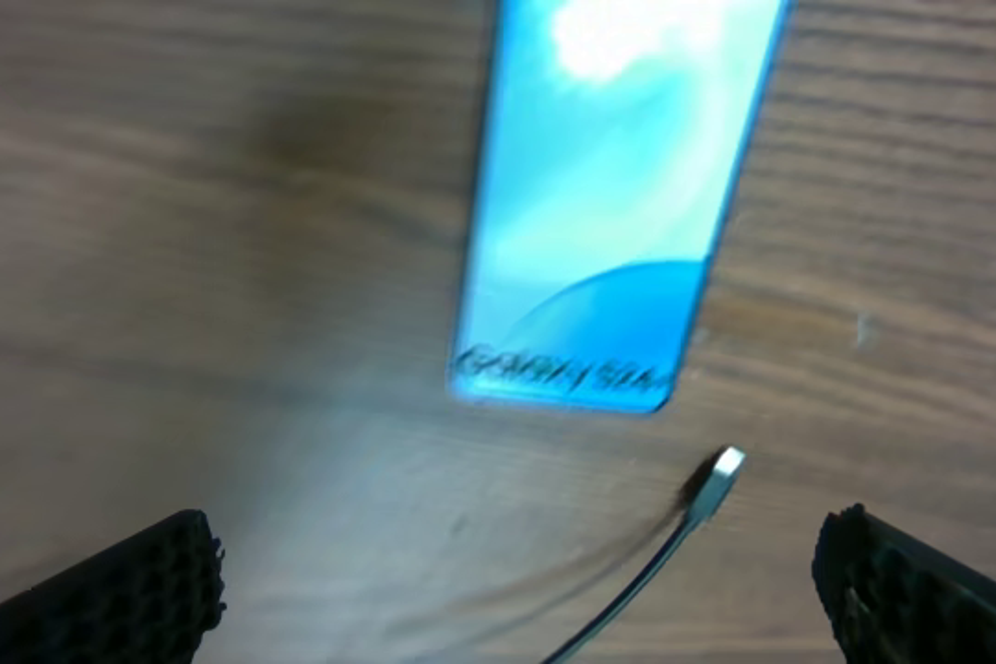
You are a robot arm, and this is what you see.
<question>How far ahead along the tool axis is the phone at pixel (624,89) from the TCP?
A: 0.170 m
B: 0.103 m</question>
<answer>B: 0.103 m</answer>
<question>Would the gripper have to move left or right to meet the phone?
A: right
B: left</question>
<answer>A: right</answer>
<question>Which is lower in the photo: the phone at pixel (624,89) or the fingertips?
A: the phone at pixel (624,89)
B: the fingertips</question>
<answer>B: the fingertips</answer>
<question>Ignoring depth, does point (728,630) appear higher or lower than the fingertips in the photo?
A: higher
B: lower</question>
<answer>B: lower</answer>
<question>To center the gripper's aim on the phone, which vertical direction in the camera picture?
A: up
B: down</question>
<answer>A: up</answer>
